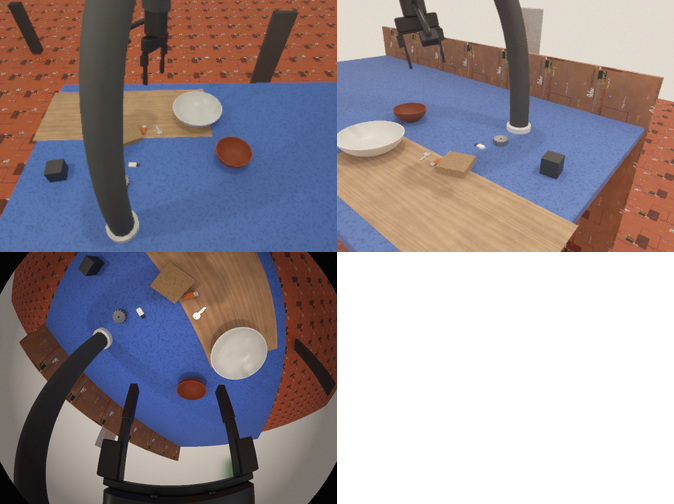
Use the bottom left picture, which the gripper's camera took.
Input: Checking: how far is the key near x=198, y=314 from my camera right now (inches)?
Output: 11.4 in
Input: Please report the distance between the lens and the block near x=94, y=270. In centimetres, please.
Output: 19.1 cm
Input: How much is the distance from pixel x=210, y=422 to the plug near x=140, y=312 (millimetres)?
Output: 757 mm
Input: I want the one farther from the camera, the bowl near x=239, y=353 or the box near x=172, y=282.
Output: the bowl
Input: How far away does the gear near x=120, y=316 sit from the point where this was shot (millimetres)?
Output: 316 mm
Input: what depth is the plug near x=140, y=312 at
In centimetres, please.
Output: 31.1 cm
